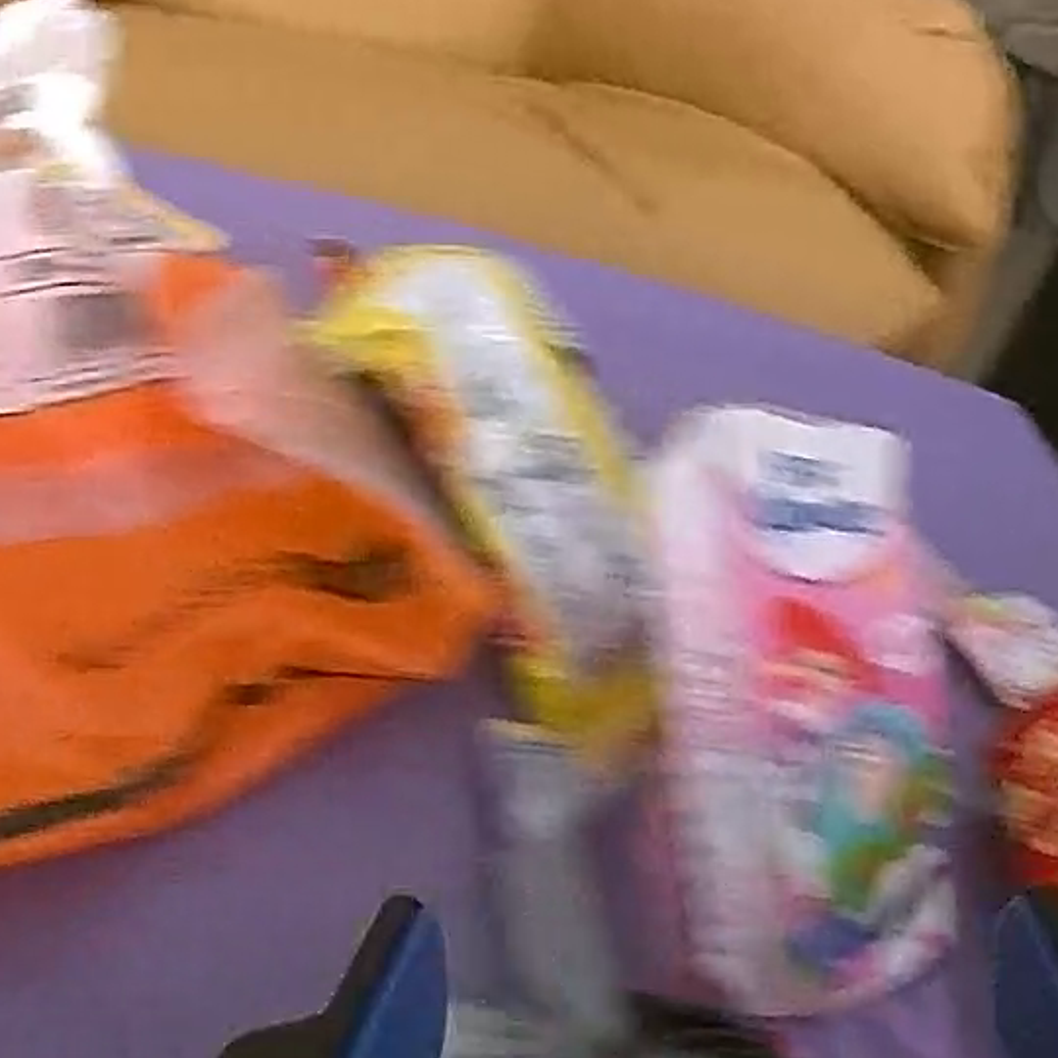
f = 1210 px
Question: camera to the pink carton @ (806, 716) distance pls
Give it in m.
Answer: 0.218

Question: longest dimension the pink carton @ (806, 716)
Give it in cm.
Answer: 11.7

